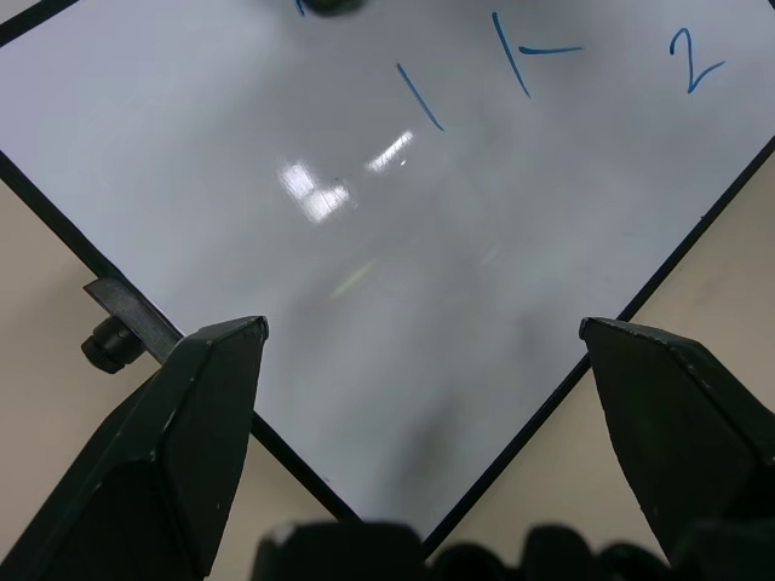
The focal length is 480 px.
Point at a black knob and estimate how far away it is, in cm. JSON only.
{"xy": [107, 345], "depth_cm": 12.4}
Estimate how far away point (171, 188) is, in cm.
14.0
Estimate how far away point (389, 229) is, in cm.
15.9
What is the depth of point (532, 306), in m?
0.168
